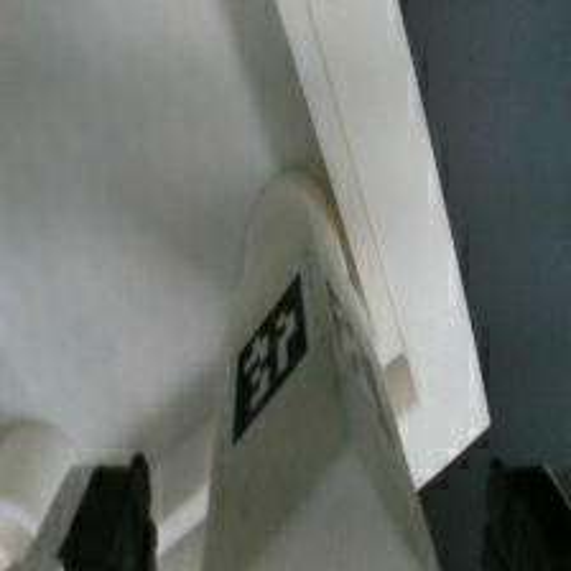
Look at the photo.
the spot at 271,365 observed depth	9 centimeters
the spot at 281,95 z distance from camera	14 centimeters
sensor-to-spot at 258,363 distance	9 centimeters
